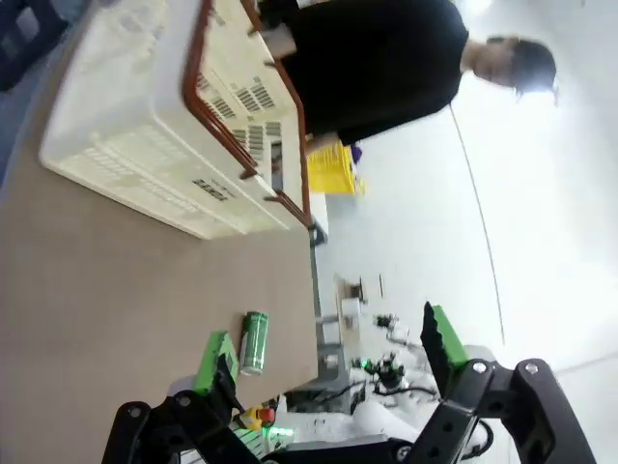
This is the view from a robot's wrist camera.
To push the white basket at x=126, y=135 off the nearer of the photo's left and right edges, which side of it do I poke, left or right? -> right
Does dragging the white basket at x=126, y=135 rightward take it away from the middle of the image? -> no
